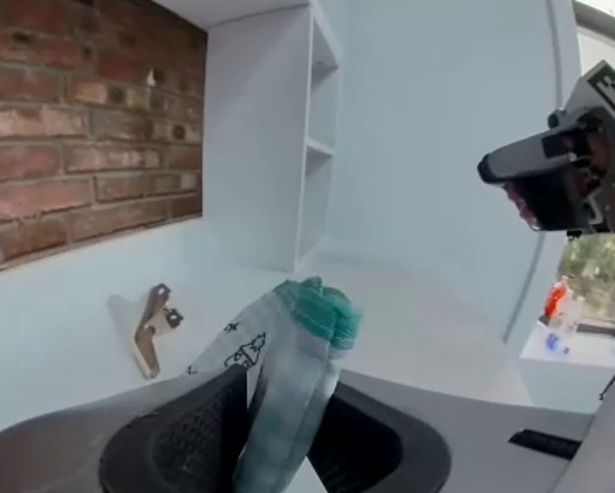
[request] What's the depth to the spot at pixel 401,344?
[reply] I'd say 32.1 cm.
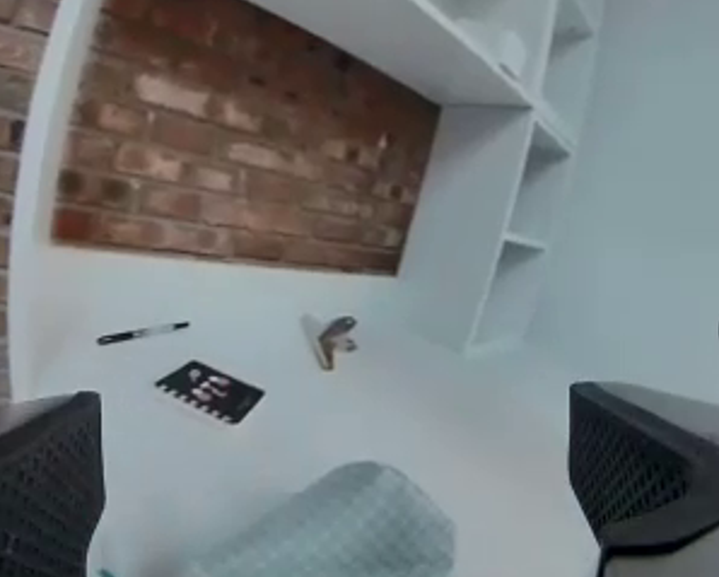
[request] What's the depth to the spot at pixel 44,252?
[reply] I'd say 39.7 cm.
